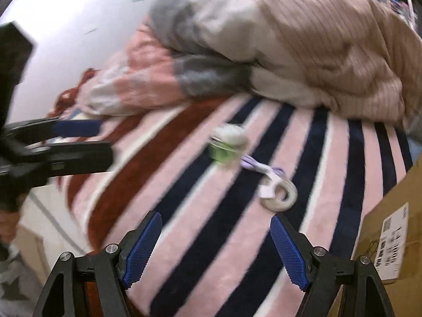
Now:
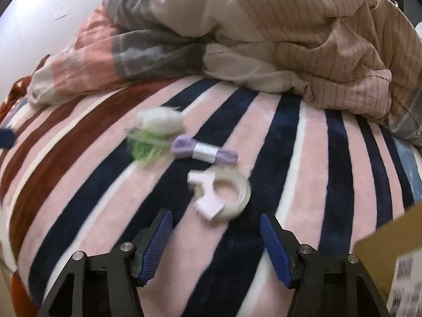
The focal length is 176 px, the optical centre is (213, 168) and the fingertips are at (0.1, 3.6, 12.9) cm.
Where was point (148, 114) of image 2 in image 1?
[224, 130]
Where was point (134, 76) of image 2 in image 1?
[196, 95]
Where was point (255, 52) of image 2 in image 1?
[291, 73]
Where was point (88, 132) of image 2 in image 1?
[170, 141]
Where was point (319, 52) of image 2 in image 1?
[339, 73]
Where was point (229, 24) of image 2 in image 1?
[269, 53]
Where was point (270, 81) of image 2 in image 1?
[305, 99]
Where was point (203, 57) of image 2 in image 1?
[249, 77]
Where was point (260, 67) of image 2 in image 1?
[296, 87]
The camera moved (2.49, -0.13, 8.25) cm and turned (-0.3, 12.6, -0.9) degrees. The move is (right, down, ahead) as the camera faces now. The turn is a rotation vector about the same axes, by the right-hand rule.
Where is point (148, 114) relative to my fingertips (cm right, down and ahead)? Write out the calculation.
In image 1: (224, 130)
Lens distortion: too large to triangulate
Depth ≈ 15.8 cm
Right of the camera ≈ -6.4 cm
Down from the camera ≈ -5.3 cm
Offset = (right, down, depth) − fingertips = (-6.4, -5.3, 15.8) − (0.1, 3.6, 12.9) = (-6.5, -8.9, 2.9) cm
Between the fingers? no
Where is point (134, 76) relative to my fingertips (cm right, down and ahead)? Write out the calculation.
In image 1: (196, 95)
Lens distortion: too large to triangulate
Depth ≈ 24.2 cm
Right of the camera ≈ -13.3 cm
Down from the camera ≈ -15.3 cm
Offset = (right, down, depth) − fingertips = (-13.3, -15.3, 24.2) − (0.1, 3.6, 12.9) = (-13.4, -18.9, 11.3) cm
Between the fingers? no
